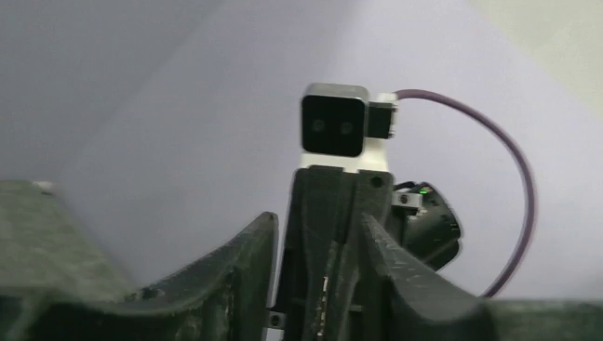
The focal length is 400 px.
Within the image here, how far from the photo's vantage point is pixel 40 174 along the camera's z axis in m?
0.861

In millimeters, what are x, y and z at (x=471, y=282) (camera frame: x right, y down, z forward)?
(323, 214, 736)

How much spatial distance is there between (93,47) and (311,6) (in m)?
0.412

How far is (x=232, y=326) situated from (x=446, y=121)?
749 mm

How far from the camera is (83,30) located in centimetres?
67.8

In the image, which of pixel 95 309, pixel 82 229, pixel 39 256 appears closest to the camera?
pixel 95 309

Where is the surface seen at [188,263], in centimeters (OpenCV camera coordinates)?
(-22.9, 19.1, 84.3)

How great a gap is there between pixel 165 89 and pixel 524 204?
76.2cm

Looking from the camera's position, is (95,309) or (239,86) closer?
(95,309)

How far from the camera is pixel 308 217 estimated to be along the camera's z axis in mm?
213

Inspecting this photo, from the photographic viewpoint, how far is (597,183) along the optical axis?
0.709m

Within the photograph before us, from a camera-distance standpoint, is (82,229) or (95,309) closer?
(95,309)

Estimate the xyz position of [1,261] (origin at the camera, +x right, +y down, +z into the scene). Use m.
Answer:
(-0.449, 0.137, 0.636)

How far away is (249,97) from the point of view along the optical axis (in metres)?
0.842

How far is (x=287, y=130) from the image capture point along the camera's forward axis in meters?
0.825

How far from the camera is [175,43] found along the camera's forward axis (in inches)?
34.00

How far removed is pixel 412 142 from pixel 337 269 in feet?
2.081

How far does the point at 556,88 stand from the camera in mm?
732

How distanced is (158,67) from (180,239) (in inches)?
14.42

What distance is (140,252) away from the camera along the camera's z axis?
86.3cm

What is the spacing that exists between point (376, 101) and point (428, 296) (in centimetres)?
19.7

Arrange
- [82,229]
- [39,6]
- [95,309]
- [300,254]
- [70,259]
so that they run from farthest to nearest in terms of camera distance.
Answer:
[82,229]
[70,259]
[39,6]
[300,254]
[95,309]

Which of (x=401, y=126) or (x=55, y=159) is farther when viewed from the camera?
(x=55, y=159)
